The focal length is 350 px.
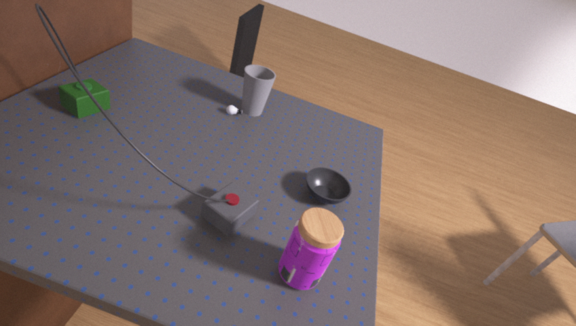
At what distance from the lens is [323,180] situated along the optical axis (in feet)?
2.25

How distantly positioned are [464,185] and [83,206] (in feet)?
8.49

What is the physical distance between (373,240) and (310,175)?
16.1 centimetres

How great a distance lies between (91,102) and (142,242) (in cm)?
31.7

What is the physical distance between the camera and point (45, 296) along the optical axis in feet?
3.36

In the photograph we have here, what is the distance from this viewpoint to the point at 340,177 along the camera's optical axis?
679mm

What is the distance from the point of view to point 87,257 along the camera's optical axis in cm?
45.5

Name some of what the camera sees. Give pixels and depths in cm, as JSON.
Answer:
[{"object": "cup", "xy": [256, 88], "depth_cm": 76.0}, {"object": "bowl", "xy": [328, 185], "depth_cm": 68.6}, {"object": "jar", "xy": [310, 248], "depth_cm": 44.3}]

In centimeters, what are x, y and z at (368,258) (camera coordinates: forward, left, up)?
(58.0, -13.2, -15.7)

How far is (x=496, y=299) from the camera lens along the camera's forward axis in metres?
1.80

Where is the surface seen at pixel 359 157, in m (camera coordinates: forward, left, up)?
(0.800, -0.163, 0.012)

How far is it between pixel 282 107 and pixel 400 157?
193.0 centimetres

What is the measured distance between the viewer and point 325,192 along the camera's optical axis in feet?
2.20

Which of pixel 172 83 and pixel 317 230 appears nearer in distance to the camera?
pixel 317 230

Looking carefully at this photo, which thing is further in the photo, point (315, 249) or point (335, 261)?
point (335, 261)

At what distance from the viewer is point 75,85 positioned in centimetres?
65.1

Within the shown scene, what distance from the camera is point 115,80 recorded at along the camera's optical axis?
77.6 cm

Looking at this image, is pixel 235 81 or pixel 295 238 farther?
pixel 235 81
